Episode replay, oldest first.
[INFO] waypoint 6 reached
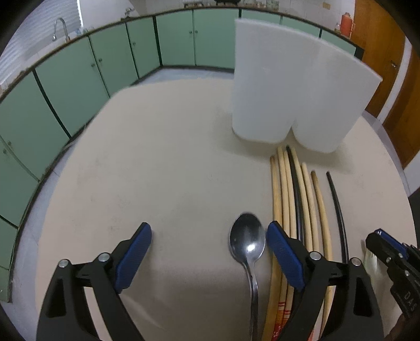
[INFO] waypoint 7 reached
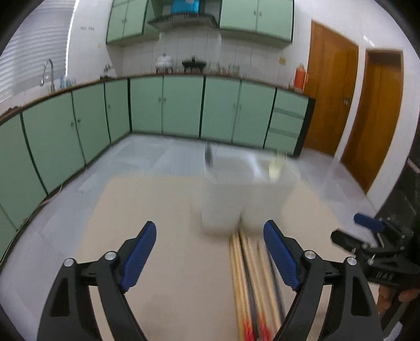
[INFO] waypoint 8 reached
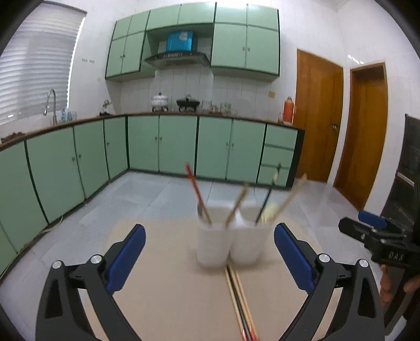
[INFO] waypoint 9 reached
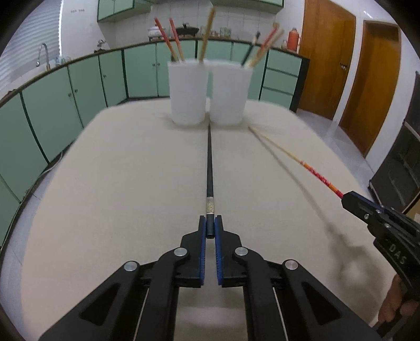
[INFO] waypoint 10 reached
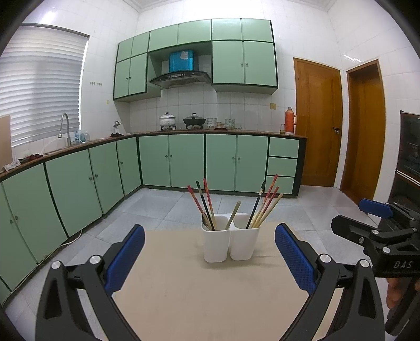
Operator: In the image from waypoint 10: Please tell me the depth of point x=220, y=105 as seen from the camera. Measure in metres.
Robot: 2.197 m, roughly.
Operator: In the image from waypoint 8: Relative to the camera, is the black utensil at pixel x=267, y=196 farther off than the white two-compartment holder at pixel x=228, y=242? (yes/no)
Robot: Yes
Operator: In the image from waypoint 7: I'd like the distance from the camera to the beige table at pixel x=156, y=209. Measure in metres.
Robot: 0.297 m, roughly.
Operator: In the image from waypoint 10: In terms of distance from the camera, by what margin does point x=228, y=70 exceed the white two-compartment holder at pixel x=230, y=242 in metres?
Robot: About 1.255 m further away.
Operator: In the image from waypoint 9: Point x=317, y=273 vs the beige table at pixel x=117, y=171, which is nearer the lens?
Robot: The closer one is point x=317, y=273.
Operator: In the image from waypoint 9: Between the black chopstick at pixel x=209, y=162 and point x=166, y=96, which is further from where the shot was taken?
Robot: I think point x=166, y=96.
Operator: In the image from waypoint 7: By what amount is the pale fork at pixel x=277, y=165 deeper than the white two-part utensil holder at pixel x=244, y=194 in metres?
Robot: The pale fork at pixel x=277, y=165 is farther by 0.050 m.
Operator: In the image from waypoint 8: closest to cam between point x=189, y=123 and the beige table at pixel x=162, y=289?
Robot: The beige table at pixel x=162, y=289 is nearer.
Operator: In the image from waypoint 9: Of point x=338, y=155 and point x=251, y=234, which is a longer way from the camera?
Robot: Point x=338, y=155, it's more distant.
